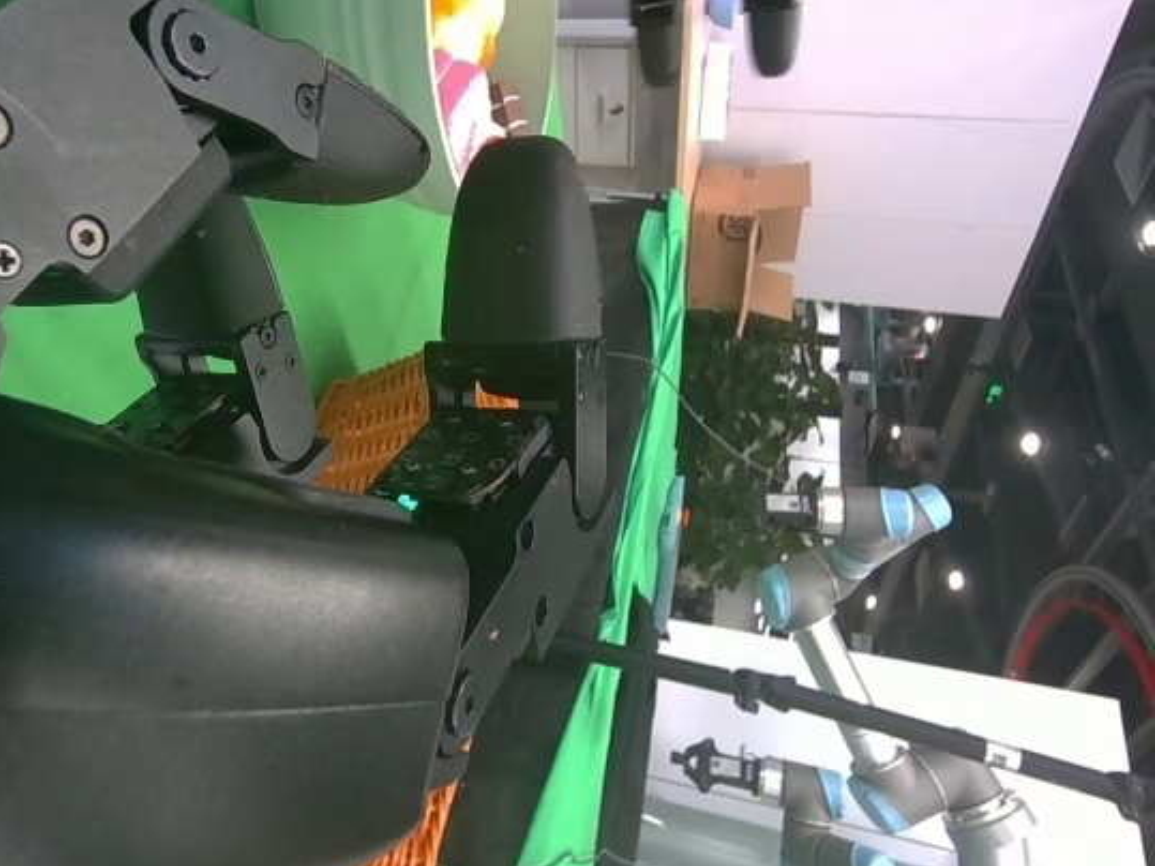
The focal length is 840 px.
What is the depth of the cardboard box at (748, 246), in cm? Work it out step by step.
Physical span ≈ 49.1 cm
Endpoints: (746, 320), (751, 168)
Span in pixels = √((751 − 746)² + (320 − 168)²) = 152 px
Depth = focal length × physical span / span in pixels = 840 × 49.1 / 152 = 271.3 cm
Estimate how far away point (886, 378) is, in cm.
590.0
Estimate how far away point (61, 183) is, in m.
0.095
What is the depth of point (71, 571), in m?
0.067
